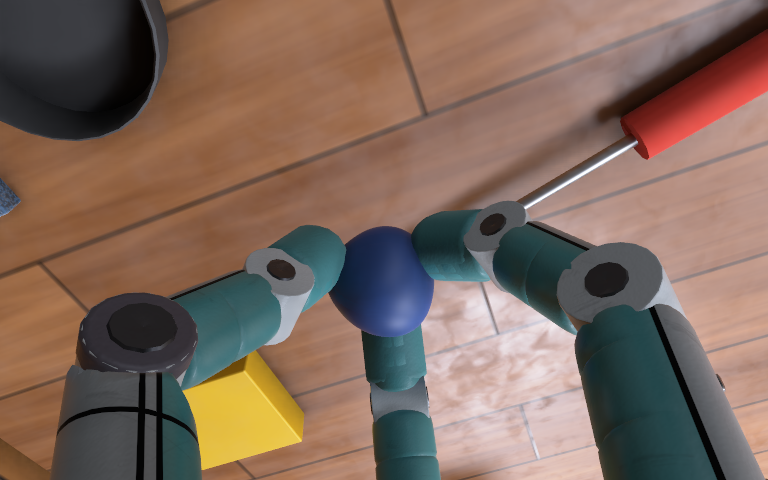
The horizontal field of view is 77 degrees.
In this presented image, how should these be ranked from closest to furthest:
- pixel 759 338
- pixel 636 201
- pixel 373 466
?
pixel 636 201 < pixel 759 338 < pixel 373 466

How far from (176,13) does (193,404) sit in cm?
33.6

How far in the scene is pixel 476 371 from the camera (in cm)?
50.8

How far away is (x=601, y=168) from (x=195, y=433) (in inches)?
15.11

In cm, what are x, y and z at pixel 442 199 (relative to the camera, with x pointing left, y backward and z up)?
(-4.7, -38.8, 3.2)

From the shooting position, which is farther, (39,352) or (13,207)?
(39,352)

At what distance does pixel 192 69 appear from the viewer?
0.319m

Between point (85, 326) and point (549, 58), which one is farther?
point (549, 58)

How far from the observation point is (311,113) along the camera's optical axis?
34.1 centimetres

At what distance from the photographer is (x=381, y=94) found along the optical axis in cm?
33.7

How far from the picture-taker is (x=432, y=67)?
32.9 centimetres

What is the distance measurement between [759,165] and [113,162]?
19.73 inches

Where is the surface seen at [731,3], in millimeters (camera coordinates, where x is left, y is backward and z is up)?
(-229, -319, 156)

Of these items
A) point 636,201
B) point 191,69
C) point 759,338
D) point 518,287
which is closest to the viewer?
point 518,287

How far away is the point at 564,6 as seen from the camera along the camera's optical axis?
1.027 ft

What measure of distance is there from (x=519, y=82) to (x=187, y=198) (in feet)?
0.854

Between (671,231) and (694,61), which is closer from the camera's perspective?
(694,61)

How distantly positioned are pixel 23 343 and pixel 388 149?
1.248 feet

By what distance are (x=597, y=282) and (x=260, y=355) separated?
0.444 meters

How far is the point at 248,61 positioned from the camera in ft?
1.046

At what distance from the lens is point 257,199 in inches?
14.83

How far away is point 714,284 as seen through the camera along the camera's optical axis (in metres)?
0.461

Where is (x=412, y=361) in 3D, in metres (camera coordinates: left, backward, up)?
(-0.007, -0.118, -0.030)
